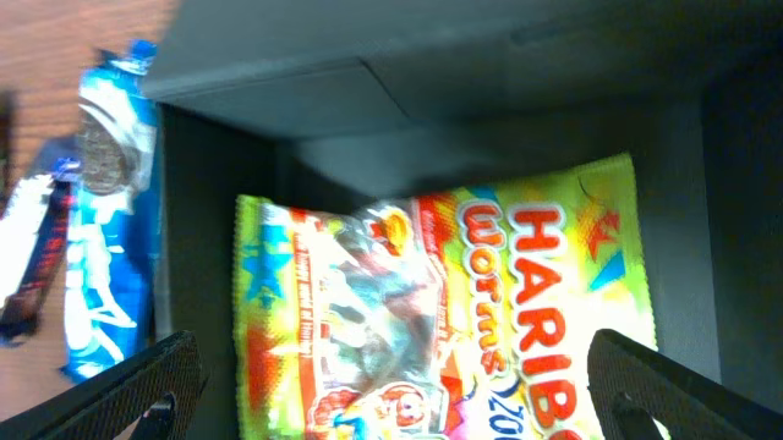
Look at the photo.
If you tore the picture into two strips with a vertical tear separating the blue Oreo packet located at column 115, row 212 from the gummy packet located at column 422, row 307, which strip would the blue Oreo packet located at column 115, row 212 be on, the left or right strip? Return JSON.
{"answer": "left"}
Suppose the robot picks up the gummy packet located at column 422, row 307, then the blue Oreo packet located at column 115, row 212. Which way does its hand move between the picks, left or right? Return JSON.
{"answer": "left"}
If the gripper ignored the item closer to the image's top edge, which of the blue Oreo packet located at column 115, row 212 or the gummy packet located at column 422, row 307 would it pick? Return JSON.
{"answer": "the gummy packet"}
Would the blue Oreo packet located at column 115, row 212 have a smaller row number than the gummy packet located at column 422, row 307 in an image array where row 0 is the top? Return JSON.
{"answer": "yes"}
